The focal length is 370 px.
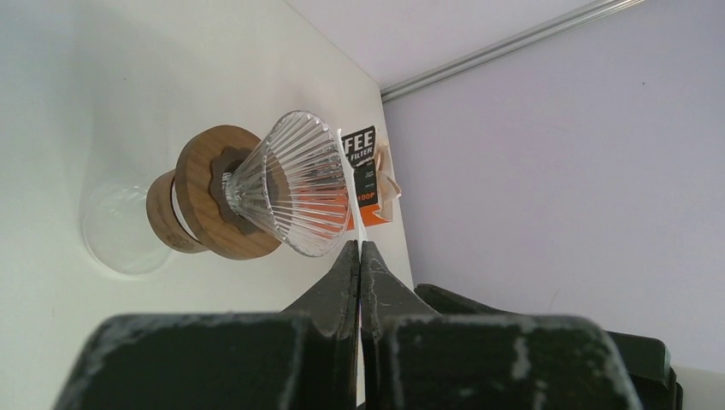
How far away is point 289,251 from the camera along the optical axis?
0.51 meters

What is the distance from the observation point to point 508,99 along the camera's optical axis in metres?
0.88

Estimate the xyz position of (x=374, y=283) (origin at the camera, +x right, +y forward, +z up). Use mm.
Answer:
(3, 97, -20)

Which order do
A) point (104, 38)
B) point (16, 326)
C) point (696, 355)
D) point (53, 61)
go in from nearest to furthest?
point (16, 326), point (53, 61), point (104, 38), point (696, 355)

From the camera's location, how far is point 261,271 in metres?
0.46

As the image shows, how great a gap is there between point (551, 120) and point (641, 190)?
9.10 inches

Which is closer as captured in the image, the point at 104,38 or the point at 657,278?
the point at 104,38

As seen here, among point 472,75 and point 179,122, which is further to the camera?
point 472,75

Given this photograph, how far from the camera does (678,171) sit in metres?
0.70

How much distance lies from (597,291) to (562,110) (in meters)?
0.40

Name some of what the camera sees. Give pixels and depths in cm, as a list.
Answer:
- dripper (295, 184): 29.0 cm

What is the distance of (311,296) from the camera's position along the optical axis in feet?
0.29

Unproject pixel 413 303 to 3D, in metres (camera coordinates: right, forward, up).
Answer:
(0.011, 0.084, -0.022)

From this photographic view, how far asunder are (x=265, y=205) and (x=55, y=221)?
19.9cm

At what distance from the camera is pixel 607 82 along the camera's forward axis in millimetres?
779

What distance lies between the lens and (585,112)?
0.79 meters

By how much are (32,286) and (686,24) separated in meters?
1.08

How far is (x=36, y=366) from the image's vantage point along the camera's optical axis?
0.25 meters
